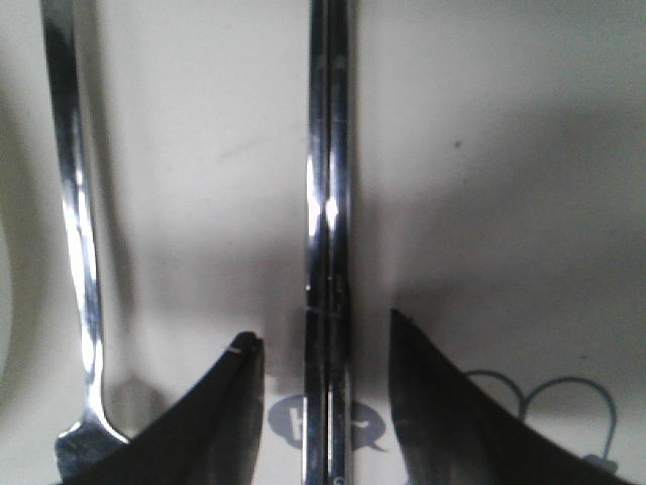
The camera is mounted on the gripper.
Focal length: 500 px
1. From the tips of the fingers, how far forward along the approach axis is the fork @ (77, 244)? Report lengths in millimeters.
20 millimeters.
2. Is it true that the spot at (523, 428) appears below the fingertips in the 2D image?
Yes.
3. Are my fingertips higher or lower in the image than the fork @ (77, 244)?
In the image, the fingertips appear lower than the fork @ (77, 244).
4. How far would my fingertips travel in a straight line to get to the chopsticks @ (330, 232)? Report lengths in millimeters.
Distance is 32 millimeters.
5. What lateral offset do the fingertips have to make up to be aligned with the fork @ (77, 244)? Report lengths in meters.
From here, 0.065 meters left.
